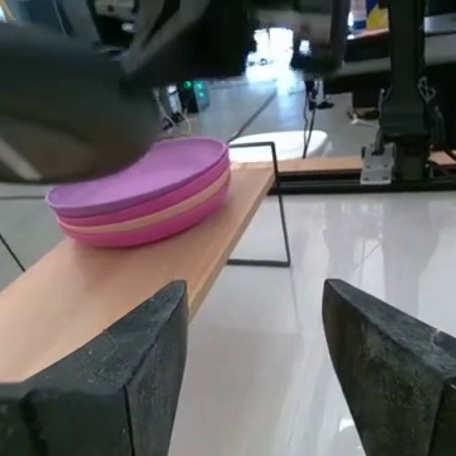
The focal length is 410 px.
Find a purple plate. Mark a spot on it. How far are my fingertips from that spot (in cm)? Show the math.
Where the fingertips would meet: pixel (261, 303), depth ≈ 11.0 cm
Purple plate: pixel (179, 158), depth ≈ 47.8 cm
Forward = object depth - fingertip depth = 47.8 - 11.0 = 36.8 cm
Right of the fingertips ≈ -6.2 cm
Down from the fingertips ≈ -10.4 cm
Distance = sqrt(forward^2 + right^2 + down^2) = sqrt(36.8^2 + (-6.2)^2 + (-10.4)^2) = 38.7 cm
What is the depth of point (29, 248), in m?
2.48
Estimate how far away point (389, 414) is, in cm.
7.4
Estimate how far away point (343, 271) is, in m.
0.54
